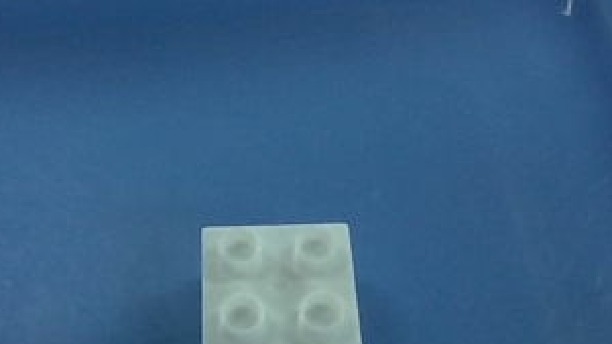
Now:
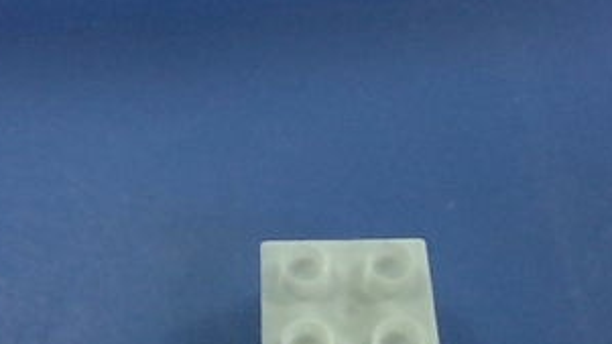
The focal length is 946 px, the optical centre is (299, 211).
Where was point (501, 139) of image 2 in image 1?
[423, 134]
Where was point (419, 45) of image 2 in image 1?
[351, 51]
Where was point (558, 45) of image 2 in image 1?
[476, 49]
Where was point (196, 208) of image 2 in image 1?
[147, 200]
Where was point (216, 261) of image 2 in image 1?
[165, 246]
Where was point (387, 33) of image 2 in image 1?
[322, 40]
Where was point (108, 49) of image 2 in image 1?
[67, 57]
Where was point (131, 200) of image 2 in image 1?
[88, 193]
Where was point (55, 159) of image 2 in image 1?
[19, 157]
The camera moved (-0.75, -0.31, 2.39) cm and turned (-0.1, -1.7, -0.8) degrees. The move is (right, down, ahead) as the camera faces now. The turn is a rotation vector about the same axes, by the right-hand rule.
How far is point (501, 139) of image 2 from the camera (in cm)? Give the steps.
Match in image 1: (423, 134)
Lens distortion: small
Corrected for the turn = (423, 134) rotated by (0.1, 1.7, 0.8) degrees = (453, 134)
Disparity in x = 453 − 501 = -48 px
Pixels from centre = 453 − 299 = 154 px
Depth = (focal length × move right − pixels from centre × move ahead) / disparity = (946 × (-0.75) − 154 × 2.39) / (-48) = (-709.5 − 368.06) / (-48) = -1077.56 / (-48) = 22.4 cm
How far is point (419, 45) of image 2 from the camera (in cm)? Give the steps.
Match in image 1: (351, 51)
Lens distortion: small
Corrected for the turn = (351, 51) rotated by (0.1, 1.7, 0.8) degrees = (381, 50)
Disparity in x = 381 − 419 = -38 px
Pixels from centre = 381 − 299 = 82 px
Depth = (focal length × move right − pixels from centre × move ahead) / disparity = (946 × (-0.75) − 82 × 2.39) / (-38) = (-709.5 − 195.98) / (-38) = -905.48 / (-38) = 23.8 cm
